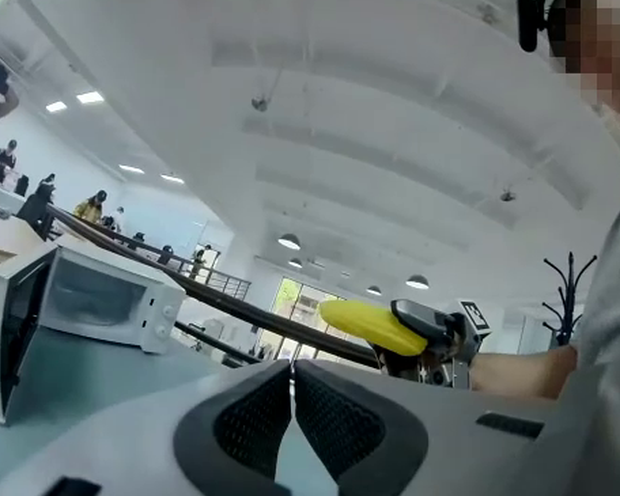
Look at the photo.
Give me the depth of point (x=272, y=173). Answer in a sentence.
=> I'd say 4.41 m.
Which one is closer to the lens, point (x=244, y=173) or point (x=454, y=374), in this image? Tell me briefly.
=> Should be point (x=454, y=374).
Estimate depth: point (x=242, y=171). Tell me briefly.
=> Looks like 4.25 m.
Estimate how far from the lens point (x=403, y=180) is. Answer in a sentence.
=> Point (x=403, y=180) sits about 3.41 m away.
